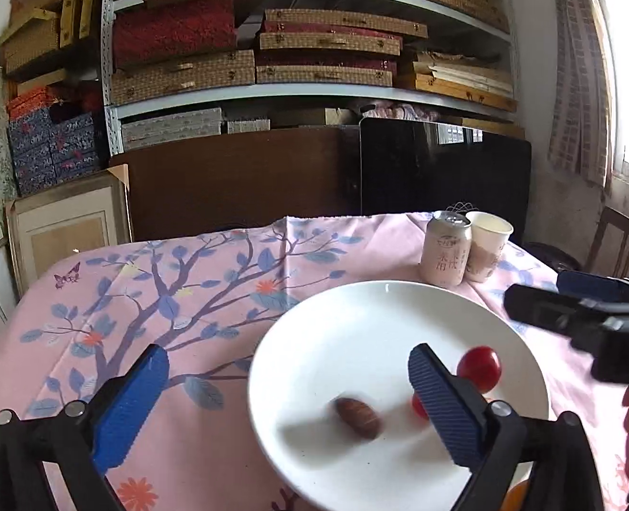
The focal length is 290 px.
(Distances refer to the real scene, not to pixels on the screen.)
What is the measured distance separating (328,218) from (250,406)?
42.8 cm

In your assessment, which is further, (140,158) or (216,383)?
(140,158)

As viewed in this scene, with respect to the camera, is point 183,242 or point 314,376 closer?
point 314,376

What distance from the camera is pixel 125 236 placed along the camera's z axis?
88.9cm

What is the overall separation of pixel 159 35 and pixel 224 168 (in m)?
0.554

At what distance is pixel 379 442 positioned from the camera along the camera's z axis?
0.588 ft

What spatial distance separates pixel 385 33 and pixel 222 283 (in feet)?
4.004

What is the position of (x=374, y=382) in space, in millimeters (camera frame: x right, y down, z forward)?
(53, 108, 231)

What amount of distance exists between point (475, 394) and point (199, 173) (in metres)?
1.055

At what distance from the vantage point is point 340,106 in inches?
43.89

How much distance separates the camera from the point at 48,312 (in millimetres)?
281

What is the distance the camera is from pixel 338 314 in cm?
29.0

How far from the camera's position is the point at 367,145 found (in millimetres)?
979

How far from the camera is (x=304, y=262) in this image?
414 millimetres

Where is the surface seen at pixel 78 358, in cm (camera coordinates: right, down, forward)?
(-25.3, 11.0, 22.6)

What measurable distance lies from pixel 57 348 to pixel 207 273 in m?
0.231

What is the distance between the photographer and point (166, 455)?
6.27 inches

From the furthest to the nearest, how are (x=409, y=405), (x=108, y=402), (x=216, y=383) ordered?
(x=216, y=383) > (x=409, y=405) > (x=108, y=402)

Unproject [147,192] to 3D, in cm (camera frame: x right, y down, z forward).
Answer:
(-60.2, -23.9, 93.1)

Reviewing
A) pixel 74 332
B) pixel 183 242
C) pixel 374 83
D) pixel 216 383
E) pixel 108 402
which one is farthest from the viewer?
pixel 374 83

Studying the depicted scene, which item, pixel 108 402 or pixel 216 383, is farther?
pixel 216 383

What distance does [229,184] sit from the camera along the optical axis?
3.281 ft

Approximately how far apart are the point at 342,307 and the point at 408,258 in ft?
0.612
